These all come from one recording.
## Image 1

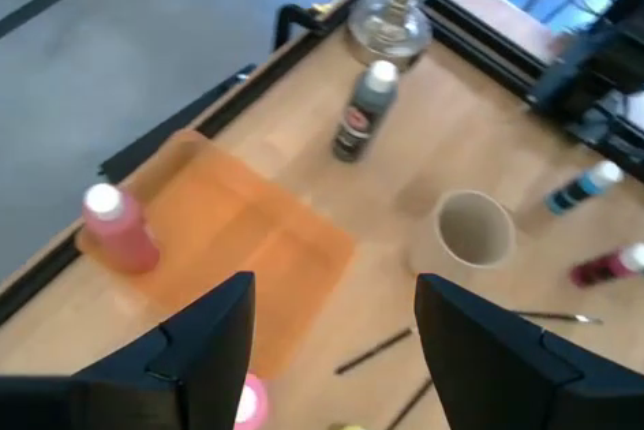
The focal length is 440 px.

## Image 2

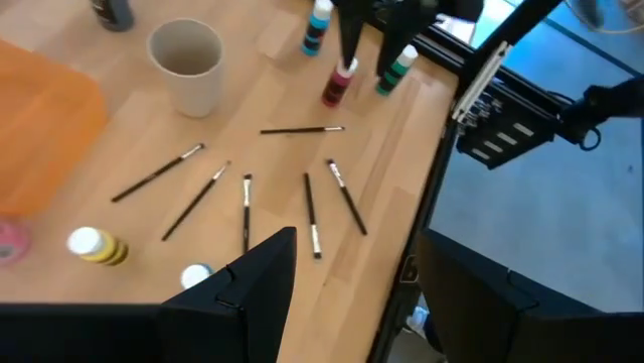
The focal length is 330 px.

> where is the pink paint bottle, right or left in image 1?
left
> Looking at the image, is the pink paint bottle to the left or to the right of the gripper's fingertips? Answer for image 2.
left
